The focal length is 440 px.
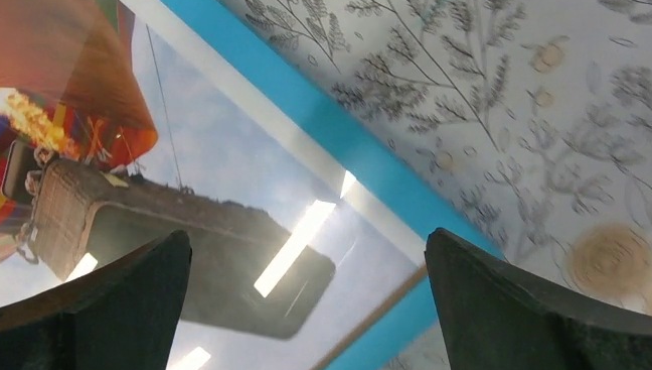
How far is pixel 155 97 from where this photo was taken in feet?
0.82

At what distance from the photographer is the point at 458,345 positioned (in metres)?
0.12

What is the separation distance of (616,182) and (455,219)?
0.08 m

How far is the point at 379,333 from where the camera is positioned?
25.3 cm

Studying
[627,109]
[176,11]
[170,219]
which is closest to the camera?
[627,109]

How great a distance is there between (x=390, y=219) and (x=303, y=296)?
0.234 ft

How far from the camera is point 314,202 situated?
24.6cm

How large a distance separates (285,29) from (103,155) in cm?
13.5

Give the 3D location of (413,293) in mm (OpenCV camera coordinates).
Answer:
(48, 61, 244)

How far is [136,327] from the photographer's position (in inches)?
4.04

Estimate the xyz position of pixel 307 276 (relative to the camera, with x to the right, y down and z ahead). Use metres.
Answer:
(-0.011, 0.054, 0.256)

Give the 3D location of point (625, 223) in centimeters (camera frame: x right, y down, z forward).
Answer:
(14.6, 1.9, 21.7)

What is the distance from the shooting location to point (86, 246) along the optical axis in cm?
27.6

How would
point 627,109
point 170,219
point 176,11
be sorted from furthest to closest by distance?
1. point 170,219
2. point 176,11
3. point 627,109

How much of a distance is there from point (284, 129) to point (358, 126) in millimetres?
42

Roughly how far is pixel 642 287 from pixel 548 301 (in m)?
0.18

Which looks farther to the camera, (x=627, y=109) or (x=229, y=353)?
(x=229, y=353)

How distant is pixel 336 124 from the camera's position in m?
0.23

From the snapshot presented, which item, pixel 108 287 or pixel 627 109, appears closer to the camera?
pixel 108 287

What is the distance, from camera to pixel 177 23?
239 millimetres

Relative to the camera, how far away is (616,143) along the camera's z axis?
0.21m

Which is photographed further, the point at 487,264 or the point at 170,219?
the point at 170,219

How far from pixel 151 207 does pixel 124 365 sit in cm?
17.8
